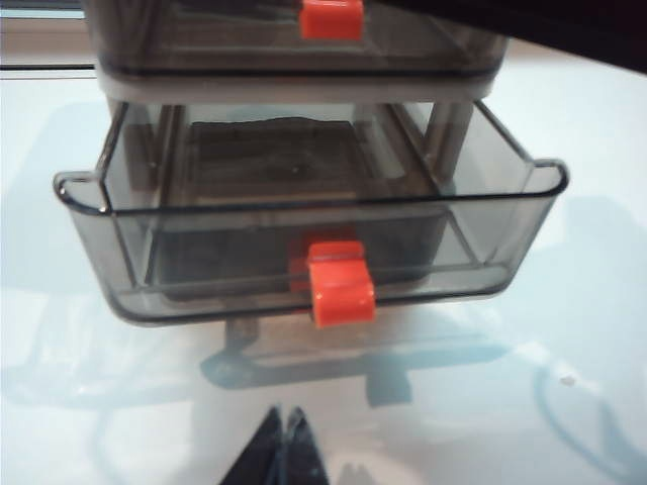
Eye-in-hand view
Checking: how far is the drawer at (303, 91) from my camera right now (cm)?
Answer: Roughly 14.2 cm from the viewpoint.
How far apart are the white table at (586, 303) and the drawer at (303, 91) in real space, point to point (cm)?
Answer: approx 18.8 cm
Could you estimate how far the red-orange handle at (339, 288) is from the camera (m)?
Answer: It's 0.118 m away.
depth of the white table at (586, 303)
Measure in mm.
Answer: 239 mm from the camera.
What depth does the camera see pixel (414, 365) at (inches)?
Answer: The depth is 7.9 in.
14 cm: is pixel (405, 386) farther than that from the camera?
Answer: Yes
